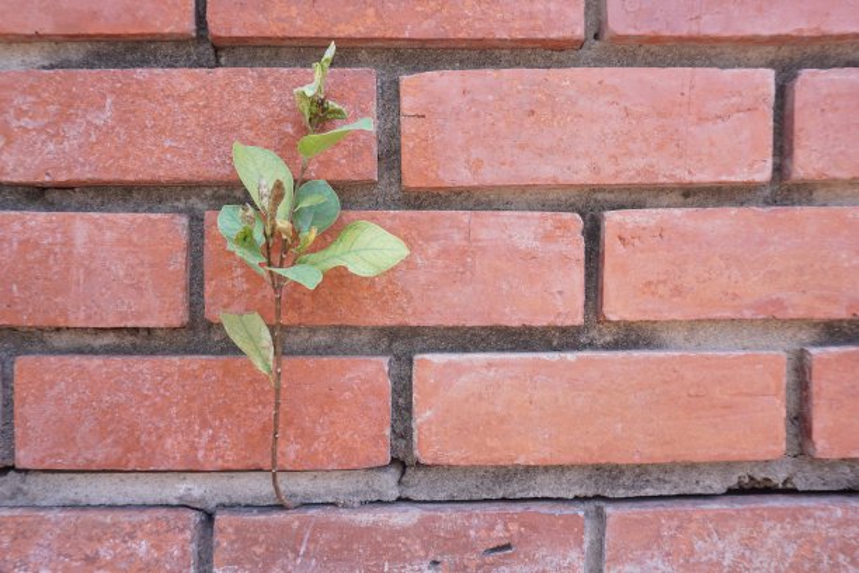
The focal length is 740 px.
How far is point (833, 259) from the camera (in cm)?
44.3
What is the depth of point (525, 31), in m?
0.440
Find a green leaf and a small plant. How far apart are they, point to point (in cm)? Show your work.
Green leaf: at (360, 250), depth ≈ 40.0 cm
Small plant: at (294, 233), depth ≈ 40.4 cm
Offset across the image ≈ 3.7 cm
Depth offset = 40.4 − 40.0 = 0.4 cm
Total distance = √(offset across the image² + depth offset²) = √(3.7² + 0.4²) = 3.7 cm
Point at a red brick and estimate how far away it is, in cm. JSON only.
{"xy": [430, 273], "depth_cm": 44.0}
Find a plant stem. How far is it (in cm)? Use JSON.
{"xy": [277, 403], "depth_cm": 41.3}
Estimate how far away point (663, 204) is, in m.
0.454
